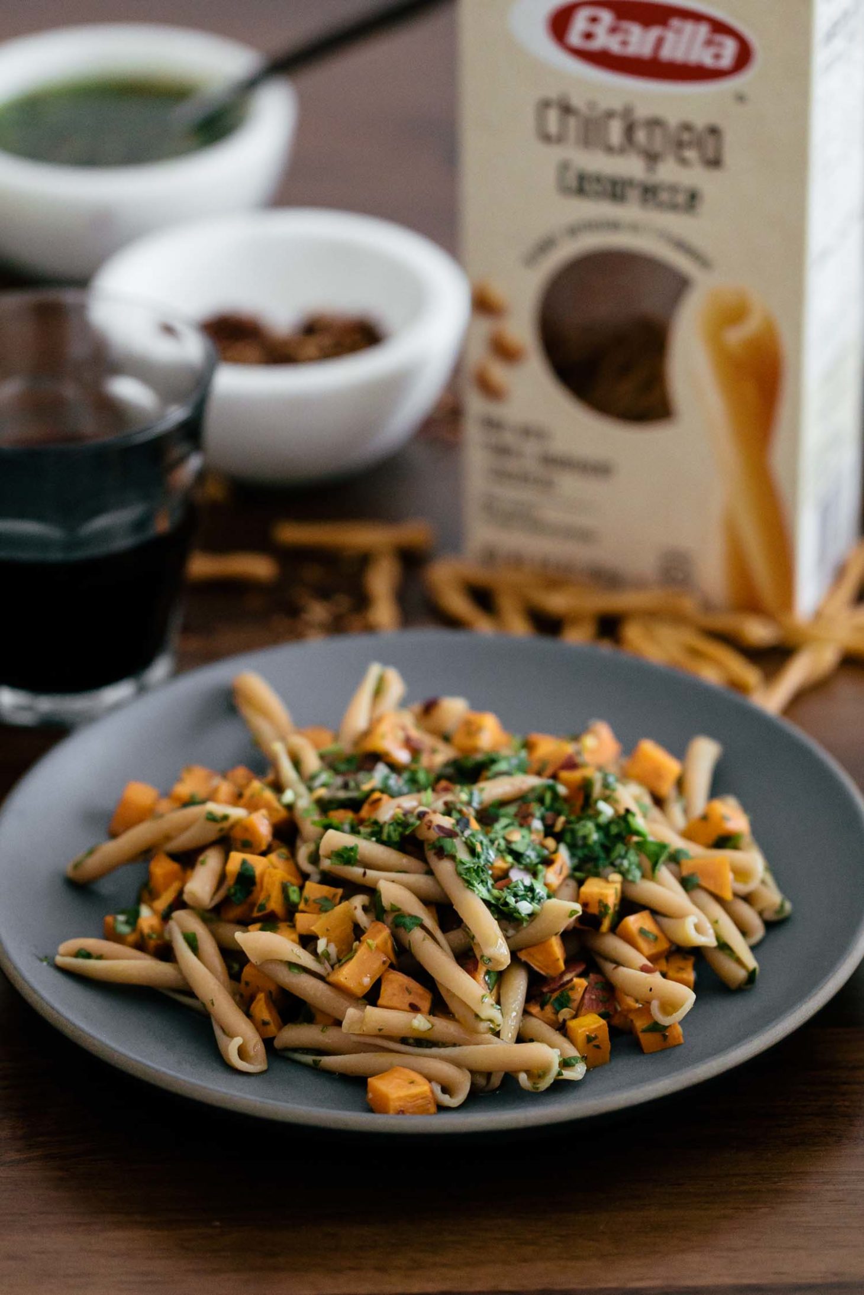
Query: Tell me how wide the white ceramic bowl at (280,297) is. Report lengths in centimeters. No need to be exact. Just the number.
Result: 10
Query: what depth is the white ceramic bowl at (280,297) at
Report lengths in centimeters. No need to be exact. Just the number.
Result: 78
